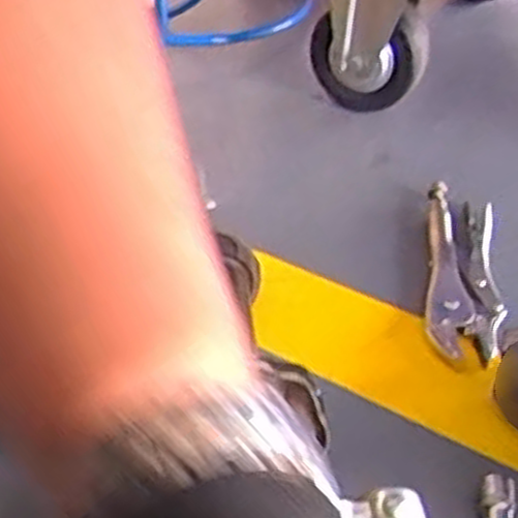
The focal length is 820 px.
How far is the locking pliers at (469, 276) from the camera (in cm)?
71.1
